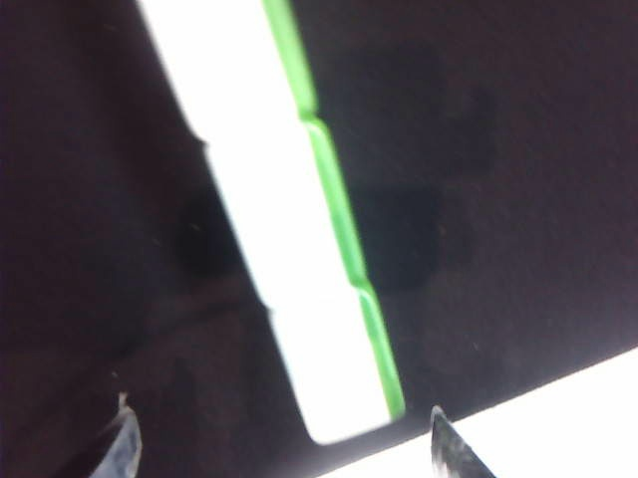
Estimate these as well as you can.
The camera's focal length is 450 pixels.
what correction lines the end effector up with the tile at pixel 344,399? horizontal and vertical
13 mm right and 5 mm up, then it's aligned.
Along the viewing direction, how far away is the tile at pixel 344,399?
Looks like 93 mm.
